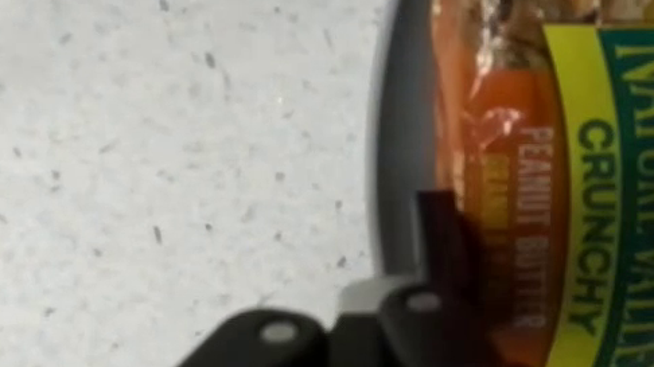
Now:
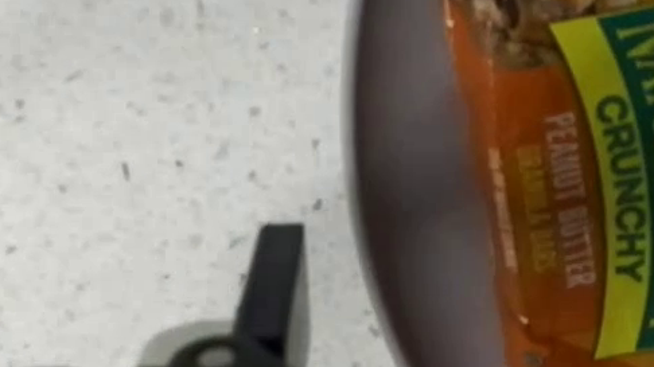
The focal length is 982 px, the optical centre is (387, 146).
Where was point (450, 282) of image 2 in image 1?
hidden
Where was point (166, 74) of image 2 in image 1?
[194, 143]
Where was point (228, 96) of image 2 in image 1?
[254, 162]
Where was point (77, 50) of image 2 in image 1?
[109, 122]
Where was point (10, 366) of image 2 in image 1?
out of view
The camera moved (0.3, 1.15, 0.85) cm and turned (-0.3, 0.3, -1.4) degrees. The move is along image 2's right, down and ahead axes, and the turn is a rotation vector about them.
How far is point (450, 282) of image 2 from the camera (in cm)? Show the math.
Same point in image 1: hidden, so can't triangulate
Depth: about 19.8 cm
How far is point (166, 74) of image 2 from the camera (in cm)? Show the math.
Same point in image 1: (194, 143)
Lens distortion: small
Without the rotation = (194, 143) rotated by (0.3, -0.3, 1.4) degrees = (189, 133)
Parallax in y = 133 - 74 = 59 px
Pixels from centre = 133 - 146 = -13 px
Depth = (focal length * move down - pixels from centre * move ahead) / parallax = (982 * 1.15 - (-13) * 0.85) / 59 = (1129.3 - (-11.05)) / 59 = 1140.35 / 59 = 19.3 cm
